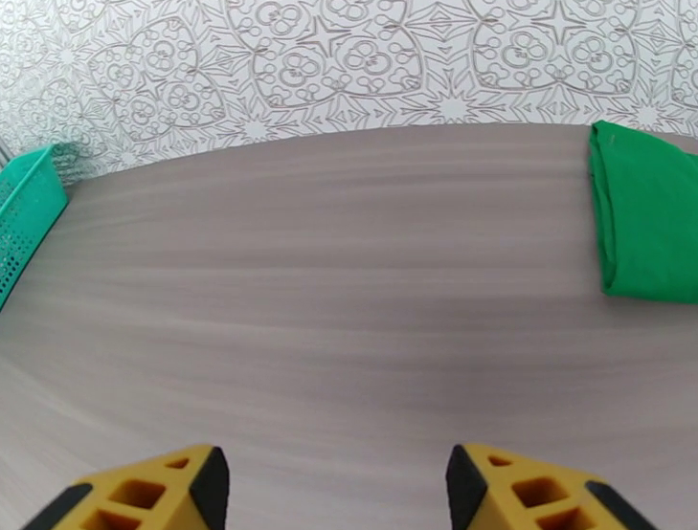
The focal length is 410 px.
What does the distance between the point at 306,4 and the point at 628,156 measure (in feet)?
1.097

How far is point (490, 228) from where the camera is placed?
0.304 metres

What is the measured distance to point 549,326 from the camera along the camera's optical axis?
24.2cm

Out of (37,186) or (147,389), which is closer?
(147,389)

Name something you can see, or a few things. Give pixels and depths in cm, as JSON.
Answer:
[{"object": "shirt", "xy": [663, 222], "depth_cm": 21.5}]

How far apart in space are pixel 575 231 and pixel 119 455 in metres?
0.408

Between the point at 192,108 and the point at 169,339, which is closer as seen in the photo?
the point at 169,339

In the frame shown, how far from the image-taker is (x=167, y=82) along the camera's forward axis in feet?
1.423

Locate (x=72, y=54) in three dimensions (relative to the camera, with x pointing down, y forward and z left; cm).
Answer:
(-29.8, 39.4, 39.0)

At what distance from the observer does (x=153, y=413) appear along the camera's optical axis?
27.3 cm

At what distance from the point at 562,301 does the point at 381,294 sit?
13.2cm

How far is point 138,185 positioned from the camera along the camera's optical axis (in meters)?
0.492

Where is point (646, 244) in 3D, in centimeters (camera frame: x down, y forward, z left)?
(-1.4, 21.6, -20.5)

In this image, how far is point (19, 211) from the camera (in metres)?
0.435

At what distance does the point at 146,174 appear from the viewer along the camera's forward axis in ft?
1.654

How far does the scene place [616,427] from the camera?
0.187 meters

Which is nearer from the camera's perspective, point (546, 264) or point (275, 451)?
point (275, 451)

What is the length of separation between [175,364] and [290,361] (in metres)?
0.102
